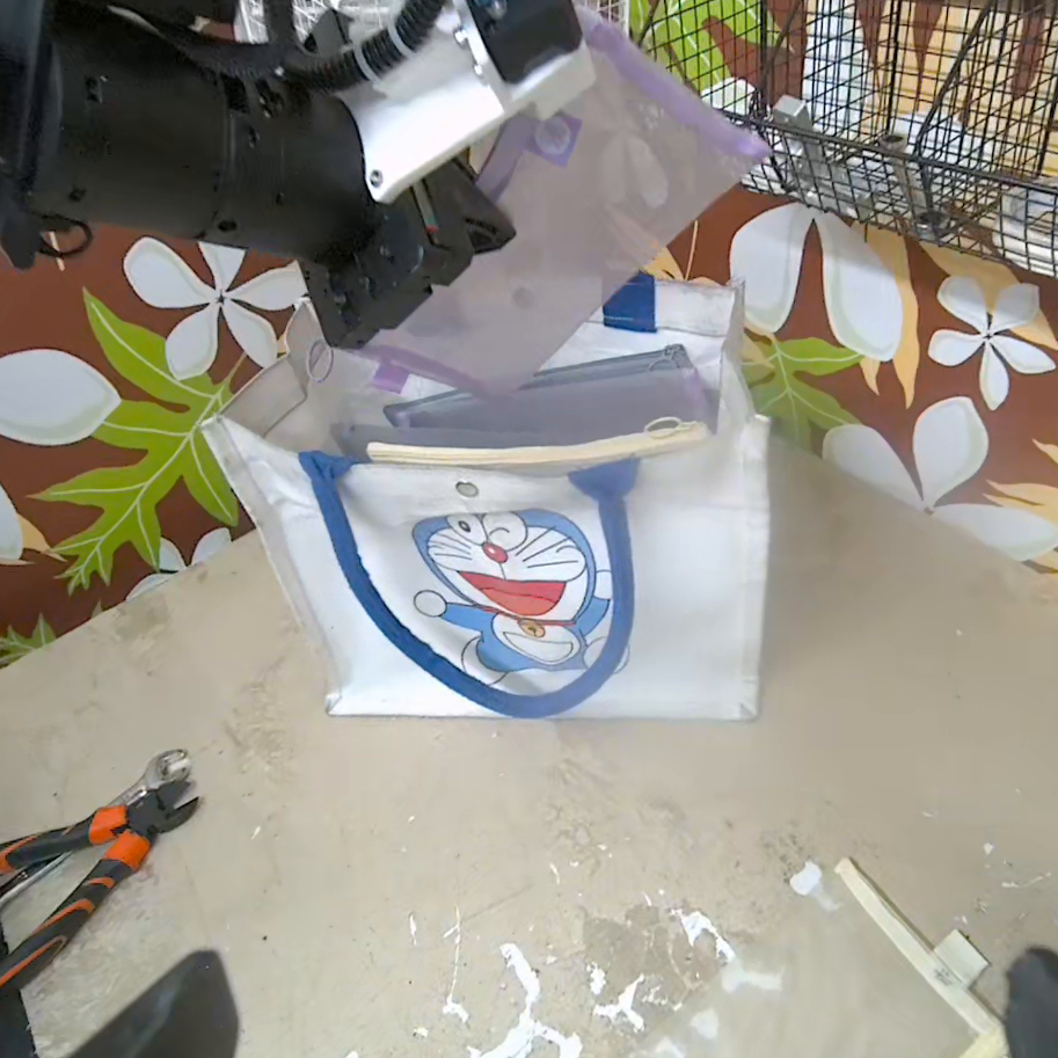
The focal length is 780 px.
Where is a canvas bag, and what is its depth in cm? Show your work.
Position in the image: (624, 633)
Edges: (240, 496), (768, 501)
Size in pixels = sqrt((768 - 240)^2 + (501 - 496)^2) = 528 px
Real size ≈ 30.3 cm
Distance = focal length * real size / size in pixels = 780 * 30.3 / 528 = 44.8 cm
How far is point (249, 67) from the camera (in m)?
0.247
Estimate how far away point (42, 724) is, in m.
0.596
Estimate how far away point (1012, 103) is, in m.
0.499
